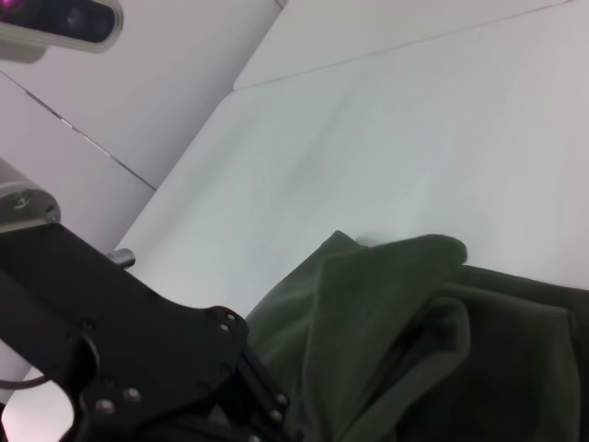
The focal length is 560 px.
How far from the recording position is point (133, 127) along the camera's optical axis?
0.94 metres

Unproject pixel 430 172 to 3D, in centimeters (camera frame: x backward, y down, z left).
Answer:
(-44.6, -4.1, -10.4)

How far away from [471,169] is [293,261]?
0.18m

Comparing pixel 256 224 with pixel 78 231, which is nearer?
pixel 256 224

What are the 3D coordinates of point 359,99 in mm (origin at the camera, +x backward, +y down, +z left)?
(-608, -135, -65)

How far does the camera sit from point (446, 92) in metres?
0.50

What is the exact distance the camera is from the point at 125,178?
37.33 inches

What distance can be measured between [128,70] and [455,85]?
0.61m

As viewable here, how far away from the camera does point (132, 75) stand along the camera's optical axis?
3.056 feet

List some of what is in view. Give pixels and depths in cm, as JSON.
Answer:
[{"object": "shirt", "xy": [413, 340], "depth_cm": 31.2}, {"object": "wall panel", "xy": [166, 82], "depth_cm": 96.2}]

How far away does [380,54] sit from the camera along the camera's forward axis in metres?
0.64

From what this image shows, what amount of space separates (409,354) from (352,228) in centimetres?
18.2

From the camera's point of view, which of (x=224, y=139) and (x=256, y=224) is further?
(x=224, y=139)

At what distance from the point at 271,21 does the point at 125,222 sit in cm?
45.9

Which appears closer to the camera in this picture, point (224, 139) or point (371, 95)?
point (371, 95)

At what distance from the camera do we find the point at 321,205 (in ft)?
1.74

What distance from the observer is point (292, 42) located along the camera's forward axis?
2.900 feet

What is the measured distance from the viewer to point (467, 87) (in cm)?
48.1
